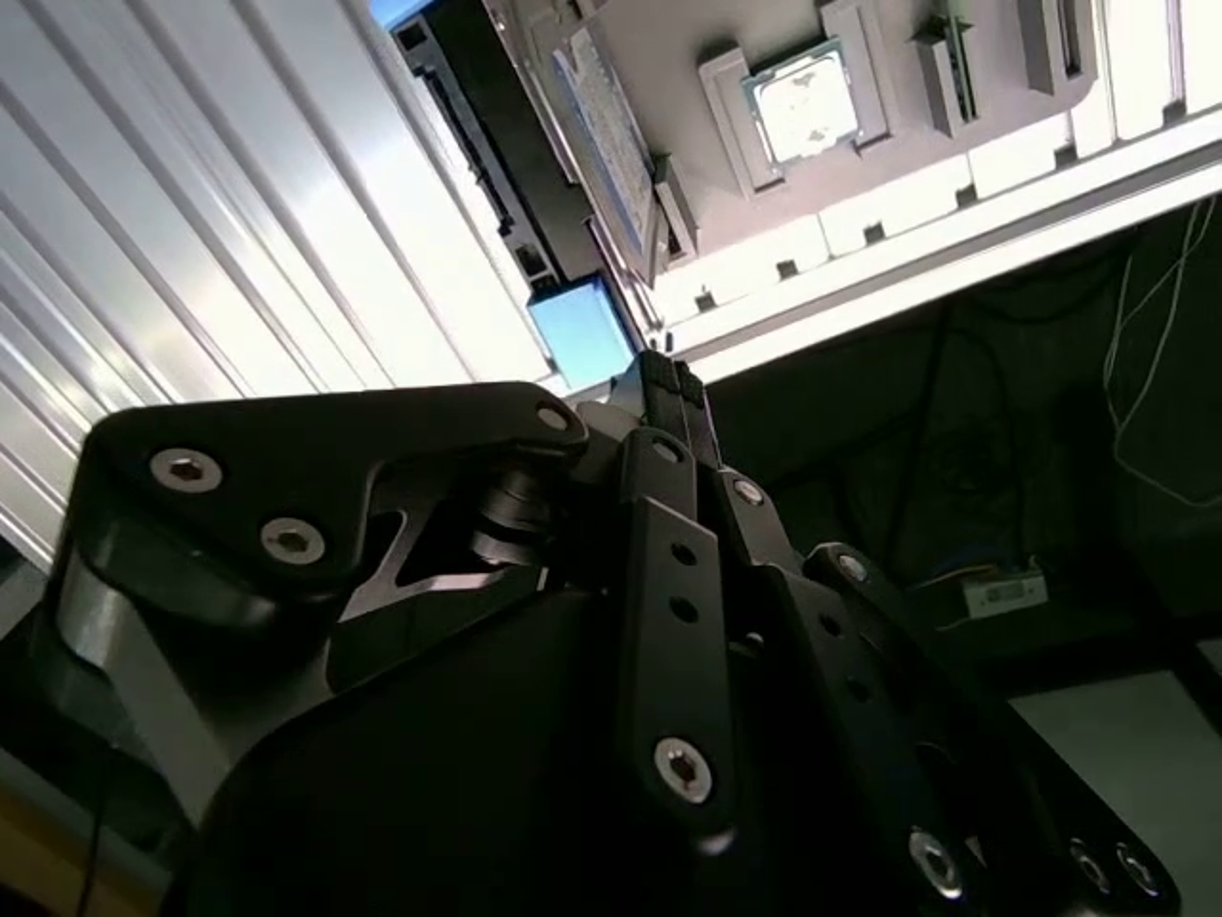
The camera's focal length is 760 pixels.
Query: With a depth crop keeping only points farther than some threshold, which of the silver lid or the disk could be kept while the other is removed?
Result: the silver lid
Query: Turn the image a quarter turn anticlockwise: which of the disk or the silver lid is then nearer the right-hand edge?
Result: the disk
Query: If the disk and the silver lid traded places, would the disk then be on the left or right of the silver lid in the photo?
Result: right
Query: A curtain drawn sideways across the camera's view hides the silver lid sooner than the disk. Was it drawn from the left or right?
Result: right
